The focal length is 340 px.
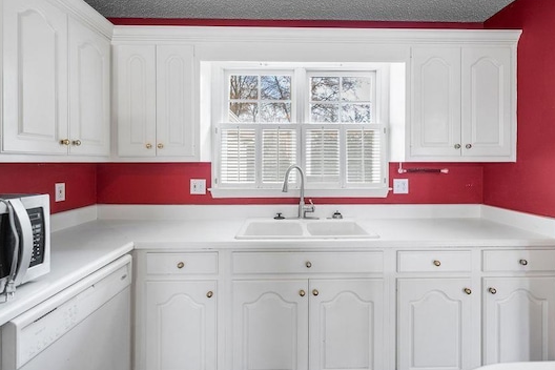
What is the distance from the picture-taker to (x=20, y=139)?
4.42 ft

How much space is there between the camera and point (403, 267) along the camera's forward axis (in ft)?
5.83

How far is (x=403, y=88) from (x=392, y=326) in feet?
4.56

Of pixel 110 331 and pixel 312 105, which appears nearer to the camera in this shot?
pixel 110 331

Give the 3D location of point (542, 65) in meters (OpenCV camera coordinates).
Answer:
(1.49, -0.67, 1.83)

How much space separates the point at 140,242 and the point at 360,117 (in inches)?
64.6

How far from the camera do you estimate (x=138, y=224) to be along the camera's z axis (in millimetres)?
2246

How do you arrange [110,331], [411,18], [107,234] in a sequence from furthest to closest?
1. [411,18]
2. [107,234]
3. [110,331]

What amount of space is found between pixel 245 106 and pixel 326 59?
2.21 feet

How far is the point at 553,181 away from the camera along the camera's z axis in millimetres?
1775

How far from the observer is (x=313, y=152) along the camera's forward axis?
2.40 metres

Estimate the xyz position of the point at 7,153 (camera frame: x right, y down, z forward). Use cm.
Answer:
(-100, -12, 130)

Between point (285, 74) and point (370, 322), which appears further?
point (285, 74)

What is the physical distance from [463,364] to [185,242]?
1604 millimetres

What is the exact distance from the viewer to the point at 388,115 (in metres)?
2.36

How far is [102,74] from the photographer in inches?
77.6

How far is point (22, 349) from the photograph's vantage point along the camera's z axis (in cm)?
105

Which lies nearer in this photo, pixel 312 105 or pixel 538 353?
pixel 538 353

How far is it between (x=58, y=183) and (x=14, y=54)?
36.8 inches

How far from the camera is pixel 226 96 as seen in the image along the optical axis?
2413mm

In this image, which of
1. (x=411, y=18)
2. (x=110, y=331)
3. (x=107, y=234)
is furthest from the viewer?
(x=411, y=18)

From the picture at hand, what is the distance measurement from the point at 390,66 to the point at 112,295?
7.02 ft

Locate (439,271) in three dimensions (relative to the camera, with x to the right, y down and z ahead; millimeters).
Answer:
(856, 455, 1775)
